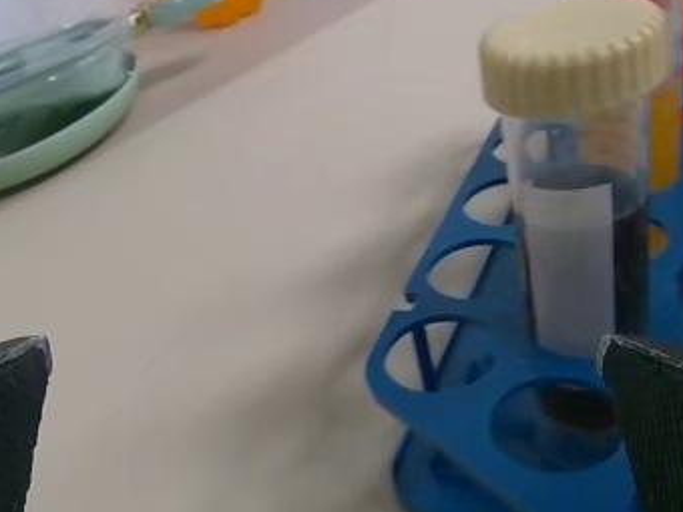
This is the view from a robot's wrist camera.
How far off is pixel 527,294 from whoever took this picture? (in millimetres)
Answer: roughly 185 mm
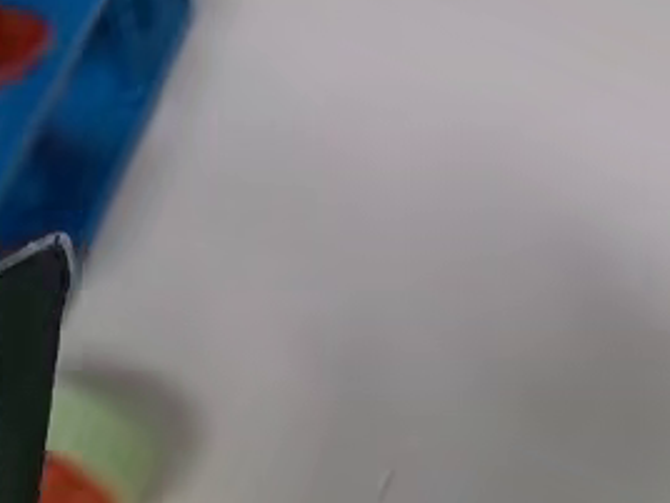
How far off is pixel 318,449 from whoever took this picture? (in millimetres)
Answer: roughly 190 mm
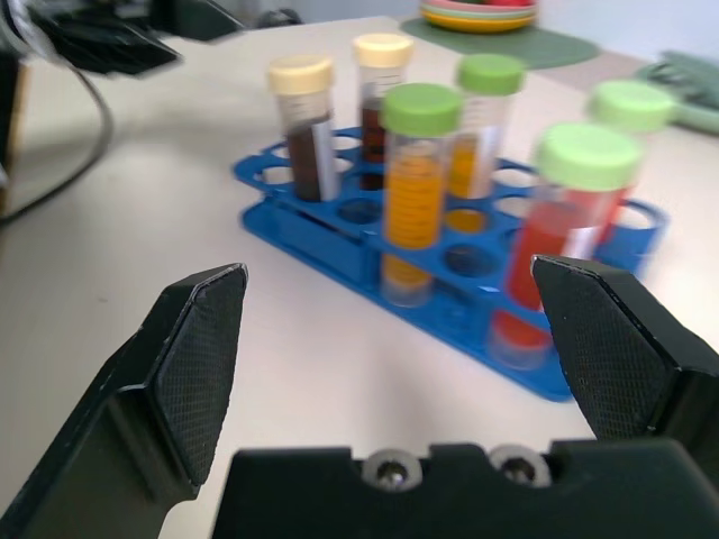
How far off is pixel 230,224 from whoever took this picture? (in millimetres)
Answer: roughly 316 mm
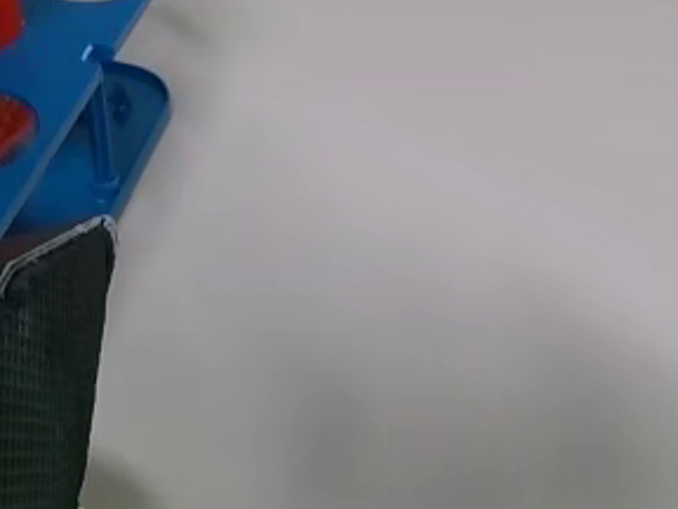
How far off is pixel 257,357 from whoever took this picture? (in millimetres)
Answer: roughly 204 mm
